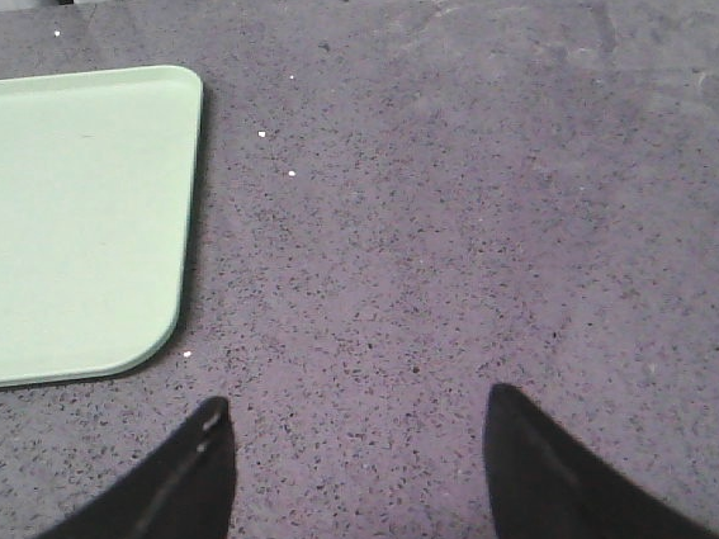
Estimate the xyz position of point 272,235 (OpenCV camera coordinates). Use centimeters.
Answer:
(-5.3, -2.1, 37.4)

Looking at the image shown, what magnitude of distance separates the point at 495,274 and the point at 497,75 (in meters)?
0.193

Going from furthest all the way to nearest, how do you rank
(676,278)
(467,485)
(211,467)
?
(676,278), (467,485), (211,467)

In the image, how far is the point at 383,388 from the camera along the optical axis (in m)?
0.305

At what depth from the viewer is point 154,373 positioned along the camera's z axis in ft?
1.040

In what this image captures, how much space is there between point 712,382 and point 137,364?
281 mm

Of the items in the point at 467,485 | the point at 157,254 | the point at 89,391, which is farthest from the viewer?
the point at 157,254

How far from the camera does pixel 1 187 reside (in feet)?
1.347

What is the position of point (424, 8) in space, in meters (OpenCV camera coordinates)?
(0.055, -0.223, 0.536)

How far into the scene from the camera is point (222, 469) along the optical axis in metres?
0.100

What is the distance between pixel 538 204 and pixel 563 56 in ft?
0.542

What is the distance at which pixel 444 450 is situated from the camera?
0.933ft

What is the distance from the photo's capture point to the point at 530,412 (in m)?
0.101

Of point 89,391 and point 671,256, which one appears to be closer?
point 89,391

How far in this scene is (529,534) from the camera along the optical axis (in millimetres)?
91

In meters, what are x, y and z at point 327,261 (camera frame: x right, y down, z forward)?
(-0.018, -0.004, 0.359)

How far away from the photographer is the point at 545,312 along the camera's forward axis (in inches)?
12.96

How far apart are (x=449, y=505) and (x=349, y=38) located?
14.96 inches

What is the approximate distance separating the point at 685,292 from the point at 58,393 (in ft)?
1.069

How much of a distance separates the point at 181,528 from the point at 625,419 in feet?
0.839

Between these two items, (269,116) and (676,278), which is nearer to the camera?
(676,278)

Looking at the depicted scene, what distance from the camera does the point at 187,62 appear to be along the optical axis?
19.71 inches

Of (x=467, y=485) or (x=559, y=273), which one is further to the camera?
(x=559, y=273)
